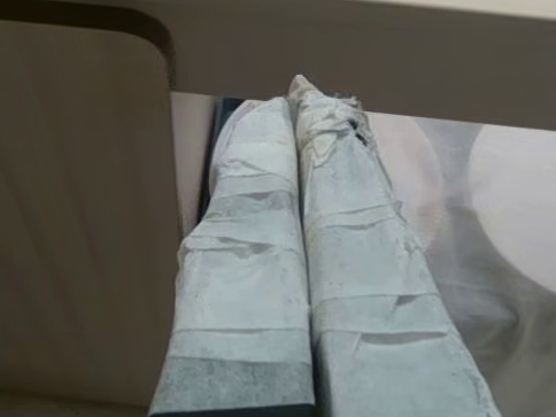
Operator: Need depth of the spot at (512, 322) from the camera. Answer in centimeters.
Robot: 74.0 centimeters
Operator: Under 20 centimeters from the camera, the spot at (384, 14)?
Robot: no
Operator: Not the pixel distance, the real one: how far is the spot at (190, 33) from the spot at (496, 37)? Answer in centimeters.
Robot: 14.7 centimeters
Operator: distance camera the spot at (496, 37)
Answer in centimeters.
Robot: 33.7 centimeters
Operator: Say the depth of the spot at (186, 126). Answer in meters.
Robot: 0.466 meters
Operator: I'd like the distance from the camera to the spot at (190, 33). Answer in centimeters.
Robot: 36.3 centimeters
